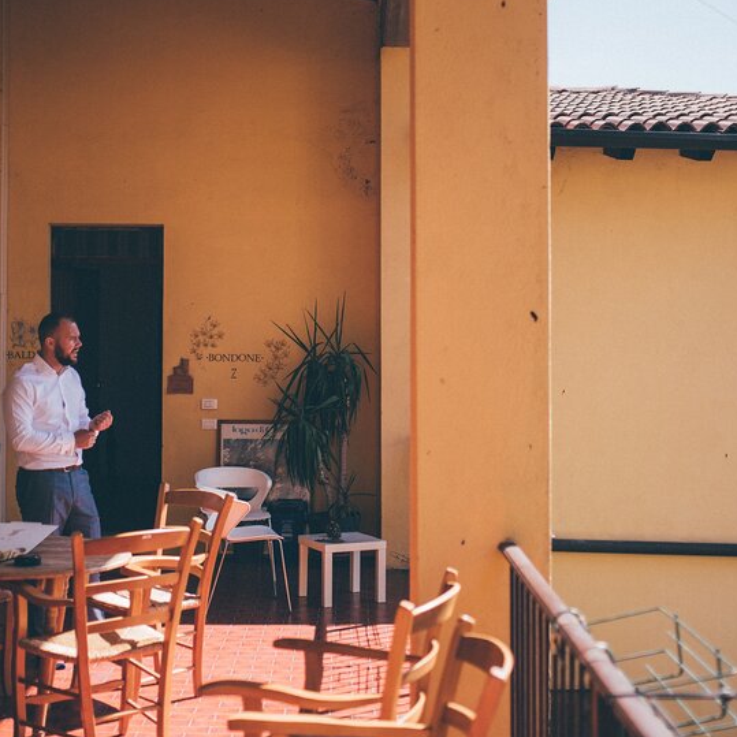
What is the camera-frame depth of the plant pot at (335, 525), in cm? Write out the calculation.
Edge pixels: (311, 522), (358, 528)
Physical span parallel to the image plane ≈ 32.5 cm
Apparent span = sqrt((358 - 311)^2 + (528 - 522)^2) = 47 px
Focal length ≈ 990 px
Depth = focal length * physical span / apparent span = 990 * 32.5 / 47 = 684.6 cm
